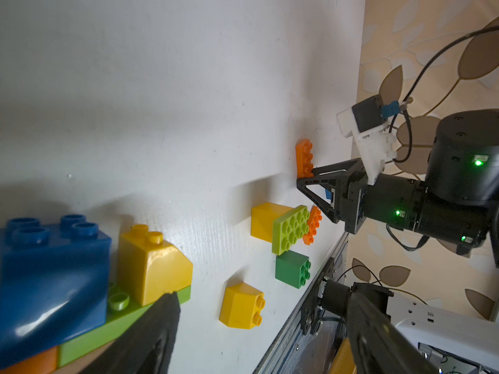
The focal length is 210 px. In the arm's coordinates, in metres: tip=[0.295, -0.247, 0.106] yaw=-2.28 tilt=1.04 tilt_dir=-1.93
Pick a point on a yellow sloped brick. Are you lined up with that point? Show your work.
Yellow sloped brick: pixel (152, 262)
Going straight down, the gripper lands at: (182, 266)
Gap right in the picture ≈ -0.017 m
Gap up in the picture ≈ 0.011 m
Picture right, in the arm's axes = (cos(yaw), sin(yaw)) = (cos(-2.28), sin(-2.28)) = (-0.651, -0.759)
Picture up, in the arm's axes = (-sin(yaw), cos(yaw)) = (0.759, -0.651)
Move = gap right * picture right + gap up * picture up = -0.017 * (-0.651, -0.759) + 0.011 * (0.759, -0.651) = (0.019, 0.006) m
Goal = tip + move = (0.295, -0.247) + (0.019, 0.006) = (0.314, -0.241) m
Length of the move = sqrt(0.019^2 + 0.006^2) = 0.01992 m
Lined up (within 0.02 m)? 0.01992 < 0.02, so yes
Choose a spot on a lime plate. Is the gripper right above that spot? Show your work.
Lime plate: pixel (100, 337)
Going straight down, the gripper lands at: (182, 266)
Gap right in the picture ≈ -0.043 m
Gap up in the picture ≈ -0.012 m
Picture right, in the arm's axes = (cos(yaw), sin(yaw)) = (cos(-2.28), sin(-2.28)) = (-0.651, -0.759)
Picture up, in the arm's axes = (-sin(yaw), cos(yaw)) = (0.759, -0.651)
Move = gap right * picture right + gap up * picture up = -0.043 * (-0.651, -0.759) + (-0.012) * (0.759, -0.651) = (0.019, 0.040) m
Goal = tip + move = (0.295, -0.247) + (0.019, 0.040) = (0.314, -0.207) m
Length of the move = sqrt(0.019^2 + 0.040^2) = 0.044 m
Lined up (within 0.02 m)? 0.044 >= 0.02, so no
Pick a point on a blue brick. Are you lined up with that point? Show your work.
Blue brick: pixel (49, 278)
Going straight down, the gripper lands at: (182, 266)
Gap right in the picture ≈ -0.056 m
Gap up in the picture ≈ 0.022 m (measured parallel to the ground, though from here the point appears below the landing spot)
Picture right, in the arm's axes = (cos(yaw), sin(yaw)) = (cos(-2.28), sin(-2.28)) = (-0.651, -0.759)
Picture up, in the arm's axes = (-sin(yaw), cos(yaw)) = (0.759, -0.651)
Move = gap right * picture right + gap up * picture up = -0.056 * (-0.651, -0.759) + 0.022 * (0.759, -0.651) = (0.053, 0.028) m
Goal = tip + move = (0.295, -0.247) + (0.053, 0.028) = (0.348, -0.219) m
Length of the move = sqrt(0.053^2 + 0.028^2) = 0.060 m
Lined up (within 0.02 m)? 0.060 >= 0.02, so no
